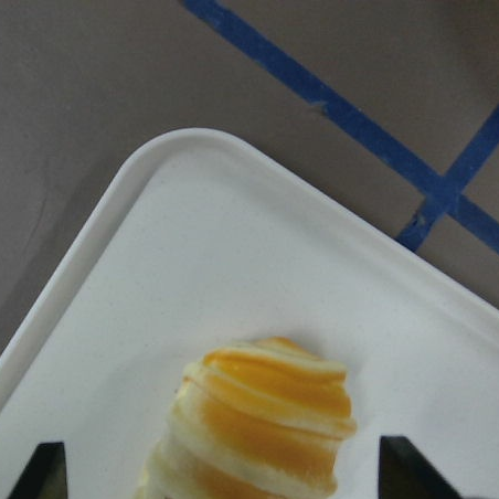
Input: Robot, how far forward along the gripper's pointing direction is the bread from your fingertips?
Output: 0.3 in
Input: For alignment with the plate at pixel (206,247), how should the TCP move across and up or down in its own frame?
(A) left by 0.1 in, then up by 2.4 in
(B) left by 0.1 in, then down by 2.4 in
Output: A
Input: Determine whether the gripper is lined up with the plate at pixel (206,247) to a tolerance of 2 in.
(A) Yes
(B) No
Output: B
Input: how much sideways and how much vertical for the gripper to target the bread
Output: right by 0.3 in, then down by 0.2 in
